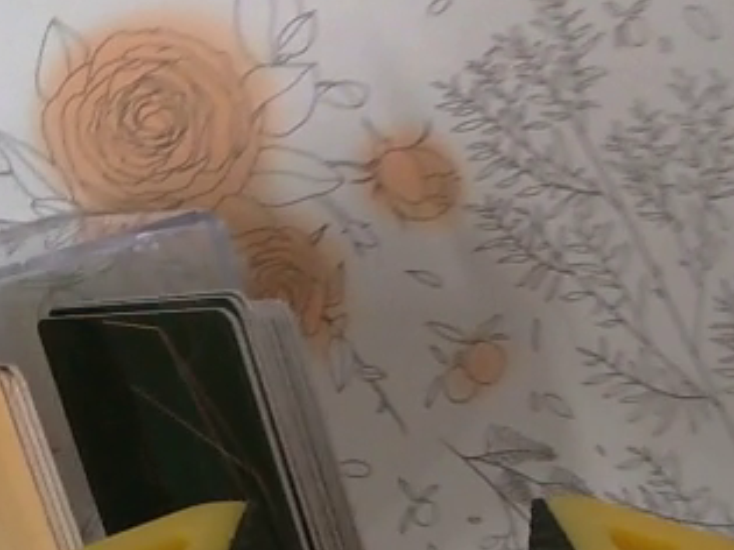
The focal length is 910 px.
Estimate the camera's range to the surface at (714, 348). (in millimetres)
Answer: Relative to the camera, the surface at (714, 348) sits at a depth of 227 mm.
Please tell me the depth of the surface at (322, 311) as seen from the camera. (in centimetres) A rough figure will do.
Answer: From the lens, the surface at (322, 311) is about 20 cm away.
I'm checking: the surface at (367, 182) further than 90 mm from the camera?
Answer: yes
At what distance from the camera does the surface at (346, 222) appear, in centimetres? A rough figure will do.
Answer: The range from the camera to the surface at (346, 222) is 20 cm.
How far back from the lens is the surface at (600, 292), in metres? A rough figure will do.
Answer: Looking through the camera, the surface at (600, 292) is about 0.22 m away.
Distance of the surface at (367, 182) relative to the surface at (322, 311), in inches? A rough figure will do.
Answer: The surface at (322, 311) and the surface at (367, 182) are 1 in apart.
